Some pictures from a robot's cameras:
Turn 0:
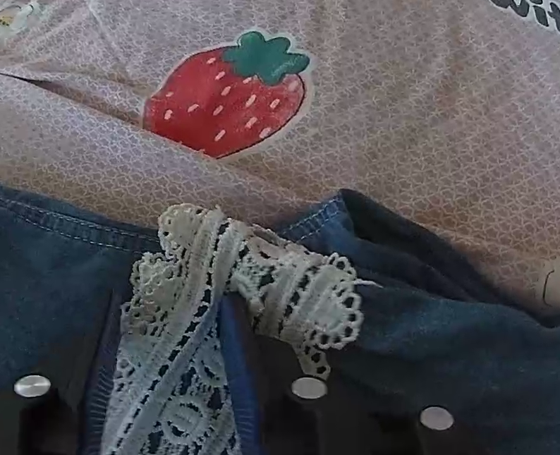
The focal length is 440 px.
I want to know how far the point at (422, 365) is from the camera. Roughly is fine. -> 113 mm
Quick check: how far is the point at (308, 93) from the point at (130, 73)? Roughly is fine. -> 79 mm
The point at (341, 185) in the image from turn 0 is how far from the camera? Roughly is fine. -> 150 mm
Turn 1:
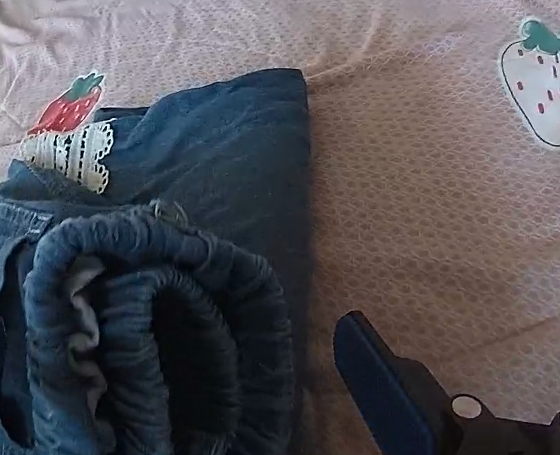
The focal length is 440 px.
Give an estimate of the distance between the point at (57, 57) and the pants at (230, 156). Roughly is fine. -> 258 mm
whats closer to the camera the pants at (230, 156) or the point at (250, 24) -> the pants at (230, 156)
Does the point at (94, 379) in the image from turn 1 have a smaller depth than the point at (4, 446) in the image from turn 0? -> no
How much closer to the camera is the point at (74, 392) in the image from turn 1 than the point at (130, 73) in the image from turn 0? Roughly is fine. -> 93 mm
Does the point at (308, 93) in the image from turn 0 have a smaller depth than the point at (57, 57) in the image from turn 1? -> yes
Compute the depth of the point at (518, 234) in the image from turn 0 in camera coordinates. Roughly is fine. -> 138 mm
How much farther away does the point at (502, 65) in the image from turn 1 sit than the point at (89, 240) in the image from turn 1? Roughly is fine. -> 90 mm
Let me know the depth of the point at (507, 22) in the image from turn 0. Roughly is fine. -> 171 mm
